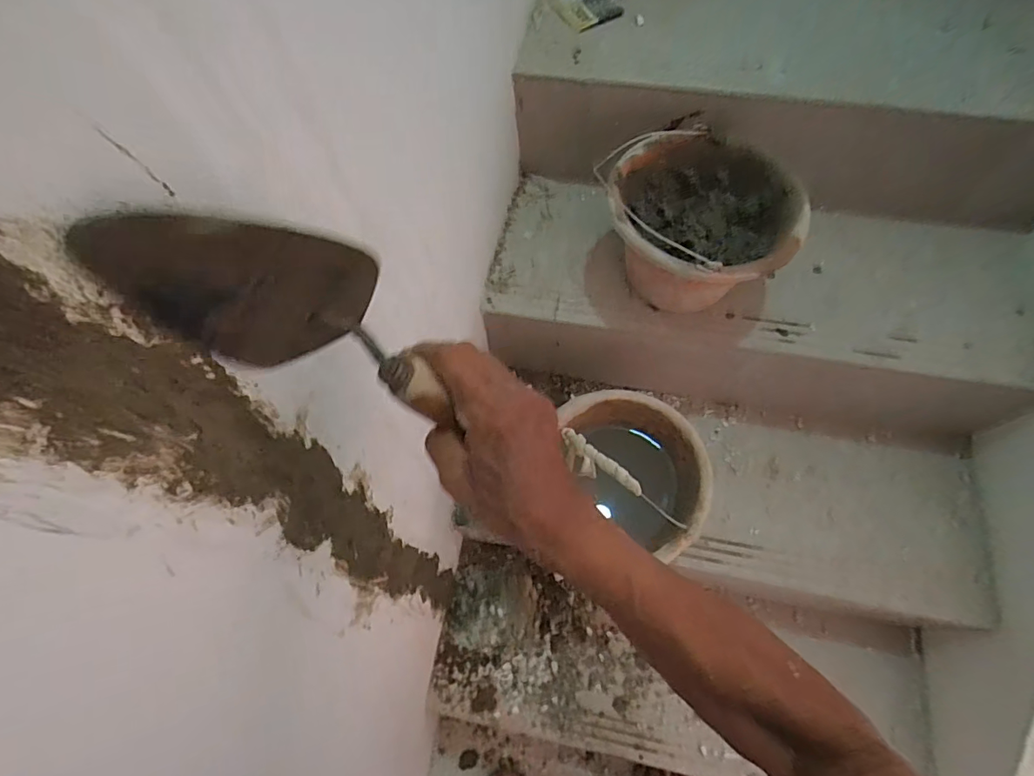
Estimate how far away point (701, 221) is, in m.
0.653
